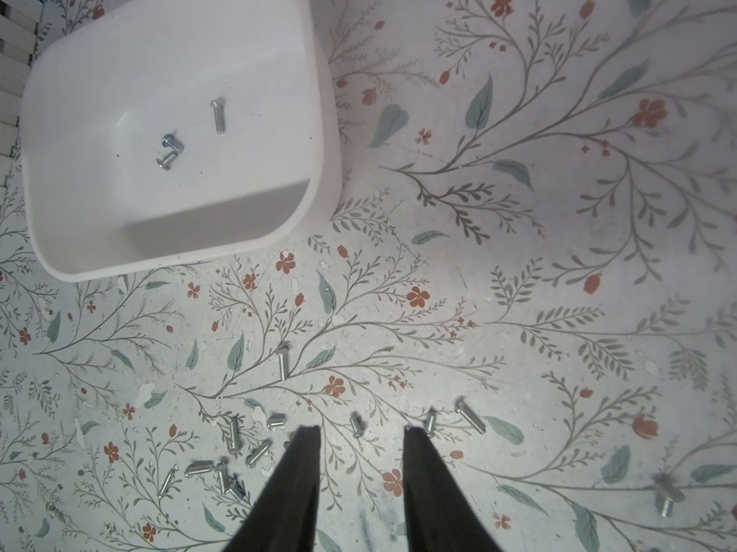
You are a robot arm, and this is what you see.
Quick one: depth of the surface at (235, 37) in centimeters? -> 22.1cm from the camera.
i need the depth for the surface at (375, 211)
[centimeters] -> 22.2cm from the camera.
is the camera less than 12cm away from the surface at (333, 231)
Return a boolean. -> False
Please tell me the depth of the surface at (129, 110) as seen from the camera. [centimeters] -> Roughly 27.2cm.
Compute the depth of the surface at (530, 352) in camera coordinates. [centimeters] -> I'd say 19.7cm.
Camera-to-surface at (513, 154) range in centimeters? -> About 19.7cm from the camera.
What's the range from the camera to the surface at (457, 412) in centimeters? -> Around 20.4cm.
